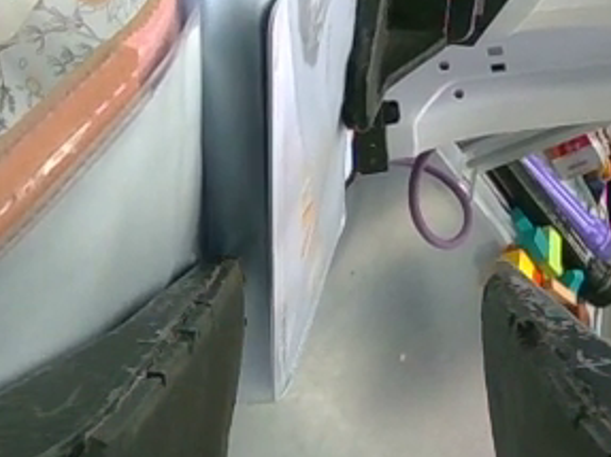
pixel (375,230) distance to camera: 74 centimeters
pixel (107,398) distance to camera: 9 centimeters
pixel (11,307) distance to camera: 10 centimeters
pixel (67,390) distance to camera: 9 centimeters
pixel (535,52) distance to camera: 49 centimeters
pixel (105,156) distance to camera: 11 centimeters
